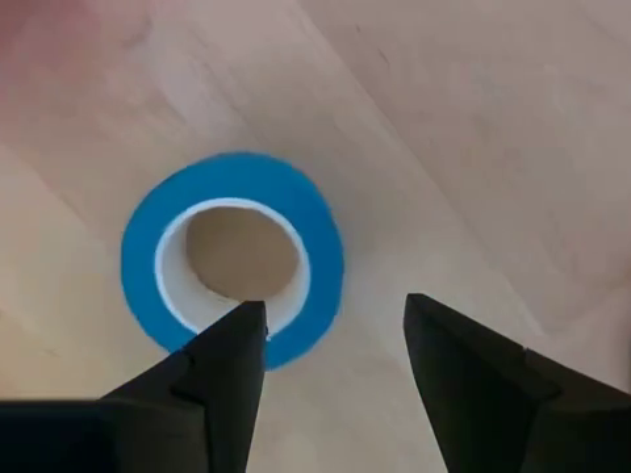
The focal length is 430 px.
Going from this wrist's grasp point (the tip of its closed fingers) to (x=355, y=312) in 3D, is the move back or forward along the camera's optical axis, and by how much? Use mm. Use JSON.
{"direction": "forward", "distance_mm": 39}

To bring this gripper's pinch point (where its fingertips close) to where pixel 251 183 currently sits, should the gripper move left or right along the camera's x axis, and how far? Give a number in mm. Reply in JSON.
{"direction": "left", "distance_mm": 22}

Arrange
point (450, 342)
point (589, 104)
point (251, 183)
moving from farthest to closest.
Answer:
point (589, 104), point (251, 183), point (450, 342)

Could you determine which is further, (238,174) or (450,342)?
(238,174)

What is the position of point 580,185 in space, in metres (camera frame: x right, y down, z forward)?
(0.085, -0.016, 0.140)

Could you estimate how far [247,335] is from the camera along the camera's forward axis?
0.079 metres

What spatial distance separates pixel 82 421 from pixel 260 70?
113mm

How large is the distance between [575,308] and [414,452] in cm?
7.9

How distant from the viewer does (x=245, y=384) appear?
77 millimetres

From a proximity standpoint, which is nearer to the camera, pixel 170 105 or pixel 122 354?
pixel 170 105

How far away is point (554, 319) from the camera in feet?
0.503

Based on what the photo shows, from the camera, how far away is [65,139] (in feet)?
0.420

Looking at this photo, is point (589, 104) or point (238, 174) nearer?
point (238, 174)

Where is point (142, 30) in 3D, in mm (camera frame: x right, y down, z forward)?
(-50, -60, 121)

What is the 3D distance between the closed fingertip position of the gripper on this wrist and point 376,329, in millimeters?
46

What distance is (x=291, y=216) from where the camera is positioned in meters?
0.113

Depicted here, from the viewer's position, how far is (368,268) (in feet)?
0.475

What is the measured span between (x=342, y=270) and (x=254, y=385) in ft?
0.140

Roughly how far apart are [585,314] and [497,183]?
0.194 ft

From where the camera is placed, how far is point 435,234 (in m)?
0.142

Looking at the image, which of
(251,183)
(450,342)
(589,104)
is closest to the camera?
(450,342)

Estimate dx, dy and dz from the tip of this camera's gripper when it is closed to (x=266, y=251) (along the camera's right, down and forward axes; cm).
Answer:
(-2.1, -1.4, 3.1)

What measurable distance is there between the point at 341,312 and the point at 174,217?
2.61 inches

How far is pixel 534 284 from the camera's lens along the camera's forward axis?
0.489 feet

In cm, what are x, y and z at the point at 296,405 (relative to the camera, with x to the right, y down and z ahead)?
(-0.7, 6.3, 15.8)

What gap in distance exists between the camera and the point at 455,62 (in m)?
0.128
